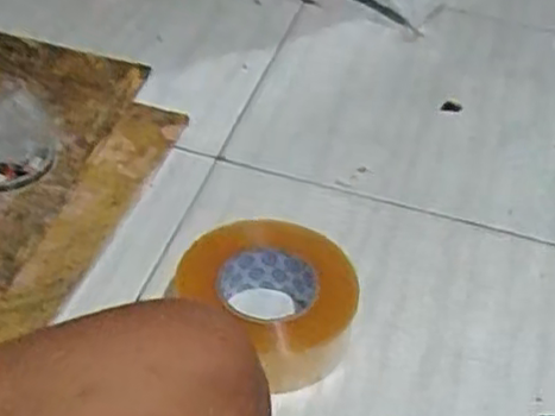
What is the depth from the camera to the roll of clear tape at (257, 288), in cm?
64.1
